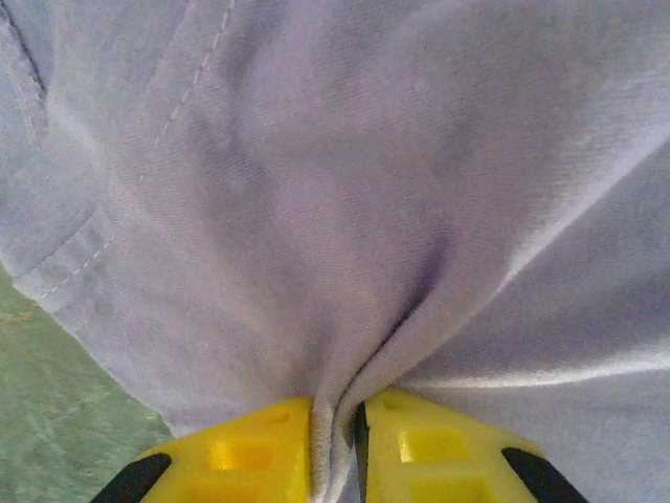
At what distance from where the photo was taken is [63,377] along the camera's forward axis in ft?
0.39

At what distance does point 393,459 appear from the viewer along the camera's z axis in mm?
62

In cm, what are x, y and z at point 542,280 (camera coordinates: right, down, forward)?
(3.9, 0.5, 7.5)

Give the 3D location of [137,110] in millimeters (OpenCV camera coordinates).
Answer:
(-39, -29, 83)

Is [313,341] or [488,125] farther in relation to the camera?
[313,341]

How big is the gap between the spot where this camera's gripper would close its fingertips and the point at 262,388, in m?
0.02

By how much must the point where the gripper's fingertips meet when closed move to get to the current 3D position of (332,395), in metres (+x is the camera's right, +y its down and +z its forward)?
(-0.001, -0.005, -0.009)

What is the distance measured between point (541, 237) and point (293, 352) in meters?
0.05

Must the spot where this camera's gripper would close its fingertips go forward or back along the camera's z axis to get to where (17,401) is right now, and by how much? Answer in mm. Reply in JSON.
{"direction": "forward", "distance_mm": 36}

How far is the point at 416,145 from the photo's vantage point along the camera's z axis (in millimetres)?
71

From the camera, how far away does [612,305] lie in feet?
0.24

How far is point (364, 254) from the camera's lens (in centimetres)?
7.9

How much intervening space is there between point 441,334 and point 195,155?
0.06m

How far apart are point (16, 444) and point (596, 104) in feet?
0.62

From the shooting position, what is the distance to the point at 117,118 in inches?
3.35

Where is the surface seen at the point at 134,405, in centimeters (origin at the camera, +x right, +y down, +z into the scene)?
(-5.4, 4.2, 11.3)

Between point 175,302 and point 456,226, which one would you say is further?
point 175,302

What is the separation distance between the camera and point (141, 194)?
0.292ft

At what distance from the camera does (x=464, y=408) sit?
8.7 centimetres

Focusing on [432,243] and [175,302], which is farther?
[175,302]

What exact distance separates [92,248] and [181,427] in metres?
0.05

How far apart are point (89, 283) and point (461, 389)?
0.09 metres

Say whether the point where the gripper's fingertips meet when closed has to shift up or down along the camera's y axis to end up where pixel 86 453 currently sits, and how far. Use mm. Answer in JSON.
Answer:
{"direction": "down", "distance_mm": 29}

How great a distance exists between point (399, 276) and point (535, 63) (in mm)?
41

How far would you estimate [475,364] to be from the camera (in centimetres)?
7.9
